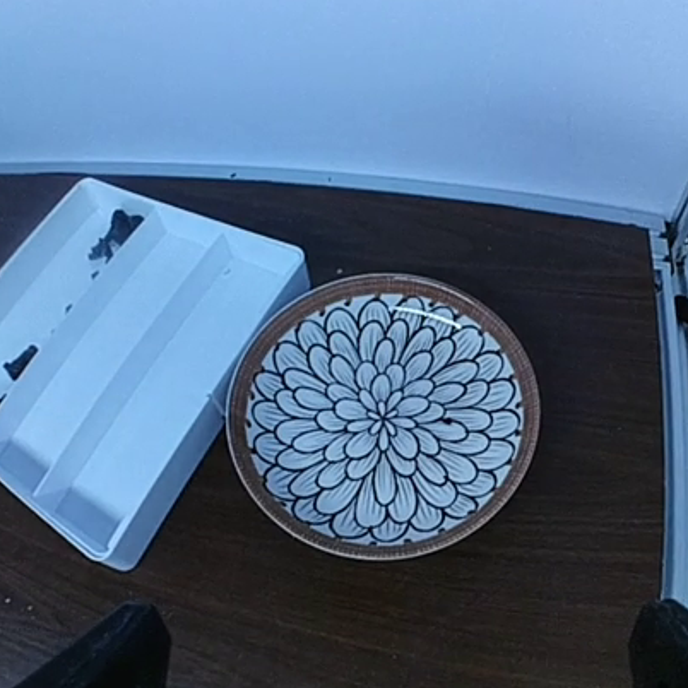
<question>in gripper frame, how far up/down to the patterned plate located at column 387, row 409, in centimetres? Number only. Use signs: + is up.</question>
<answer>-11.9</answer>
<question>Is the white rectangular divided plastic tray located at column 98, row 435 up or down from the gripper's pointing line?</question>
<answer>down</answer>
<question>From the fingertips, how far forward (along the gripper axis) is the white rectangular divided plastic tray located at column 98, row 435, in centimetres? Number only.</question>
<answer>26.9</answer>
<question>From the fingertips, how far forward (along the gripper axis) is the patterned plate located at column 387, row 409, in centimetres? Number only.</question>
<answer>28.3</answer>
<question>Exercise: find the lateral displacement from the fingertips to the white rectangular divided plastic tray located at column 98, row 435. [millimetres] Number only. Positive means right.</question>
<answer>-221</answer>
